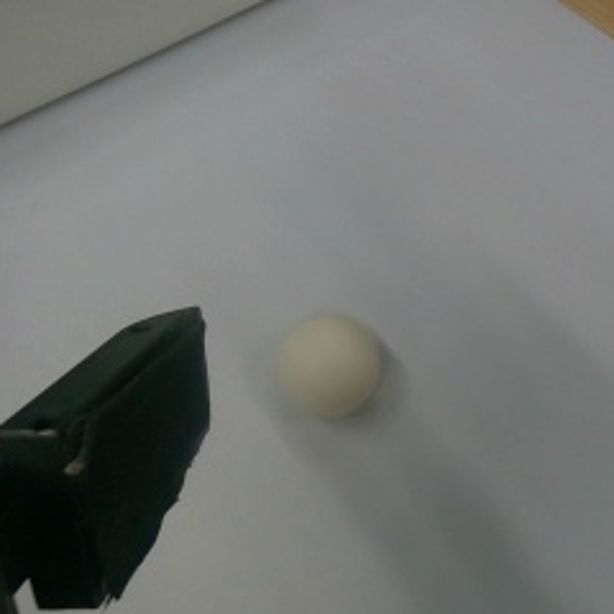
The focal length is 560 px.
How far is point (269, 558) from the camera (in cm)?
20.3
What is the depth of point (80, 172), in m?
0.277
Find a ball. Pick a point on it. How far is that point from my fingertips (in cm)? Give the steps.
Where the fingertips would meet: pixel (434, 339), depth ~ 11.2 cm
Ball: pixel (328, 367), depth ~ 19.9 cm
Ahead = object depth - fingertip depth = 19.9 - 11.2 = 8.7 cm
Right of the fingertips ~ -3.1 cm
Down from the fingertips ~ 1.5 cm
Straight-line distance = sqrt(ahead**2 + right**2 + down**2) = sqrt(8.7**2 + (-3.1)**2 + 1.5**2) = 9.4 cm
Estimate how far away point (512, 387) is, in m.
0.236
